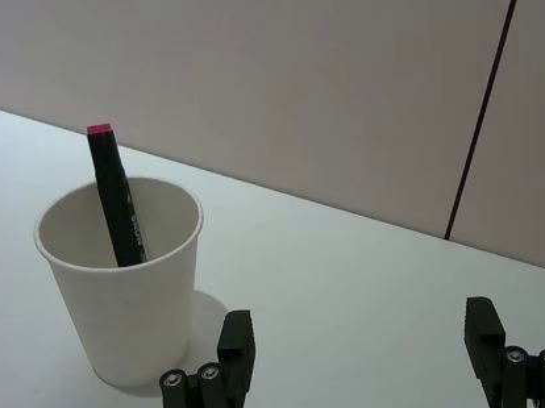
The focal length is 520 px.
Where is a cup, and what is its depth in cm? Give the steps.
Position in the image: (129, 312)
Edge pixels: (67, 307), (195, 248)
Span in the image = √((195 - 67)² + (307 - 248)²) = 141 px
True span ≈ 7.5 cm
Depth = focal length × true span / span in the image = 520 × 7.5 / 141 = 27.7 cm
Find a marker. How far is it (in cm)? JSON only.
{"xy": [115, 194], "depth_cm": 31.3}
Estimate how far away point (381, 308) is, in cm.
41.7
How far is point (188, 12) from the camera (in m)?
0.466
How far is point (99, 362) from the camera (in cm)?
31.5
